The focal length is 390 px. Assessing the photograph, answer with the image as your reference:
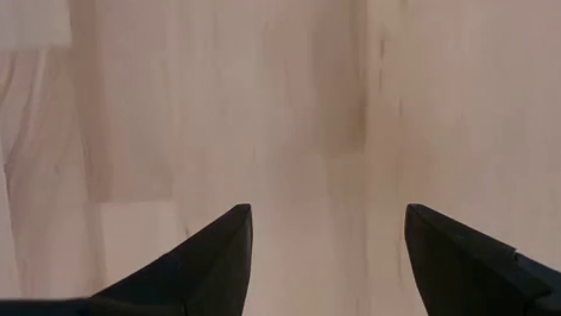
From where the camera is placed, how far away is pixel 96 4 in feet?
0.62

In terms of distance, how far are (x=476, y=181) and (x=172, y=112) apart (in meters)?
0.14

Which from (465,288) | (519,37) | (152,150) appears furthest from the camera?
(152,150)

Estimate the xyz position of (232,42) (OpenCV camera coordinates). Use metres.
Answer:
(-0.022, -0.054, 0.178)

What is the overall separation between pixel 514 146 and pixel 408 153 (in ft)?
0.15

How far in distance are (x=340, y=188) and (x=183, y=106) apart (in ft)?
0.28

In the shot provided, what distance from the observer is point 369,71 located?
169 mm

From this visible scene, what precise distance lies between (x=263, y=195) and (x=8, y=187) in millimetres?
136

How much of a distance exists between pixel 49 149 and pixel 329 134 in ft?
0.47

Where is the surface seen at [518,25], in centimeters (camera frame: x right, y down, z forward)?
(10.1, -5.6, 15.7)

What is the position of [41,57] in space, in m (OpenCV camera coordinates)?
(-0.120, -0.050, 0.196)

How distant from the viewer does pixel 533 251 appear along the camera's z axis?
165mm

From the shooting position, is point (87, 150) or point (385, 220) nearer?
point (385, 220)

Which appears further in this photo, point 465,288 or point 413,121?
point 413,121

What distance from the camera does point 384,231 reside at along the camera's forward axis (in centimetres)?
17.5

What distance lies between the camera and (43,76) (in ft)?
0.65

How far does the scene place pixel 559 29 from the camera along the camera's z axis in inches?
6.06

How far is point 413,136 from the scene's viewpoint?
0.17 meters

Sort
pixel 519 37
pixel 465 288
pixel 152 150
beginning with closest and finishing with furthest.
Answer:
pixel 465 288 → pixel 519 37 → pixel 152 150

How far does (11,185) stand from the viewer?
0.21 metres

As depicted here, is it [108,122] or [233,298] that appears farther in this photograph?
[108,122]

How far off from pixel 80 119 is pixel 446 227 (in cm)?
17.9

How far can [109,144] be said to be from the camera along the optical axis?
19.4 cm
